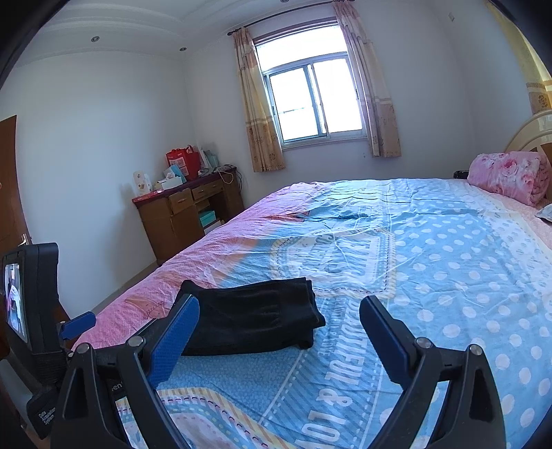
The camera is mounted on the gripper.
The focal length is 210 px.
Depth comparison of the point at 277,95 and the point at 297,345: the farther is the point at 277,95.
The 3D distance between the point at 350,142 and the point at 372,359 comes to 2.238m.
The camera's distance to the point at 350,142 is greater than its distance to the point at 281,306 by 1.666m.
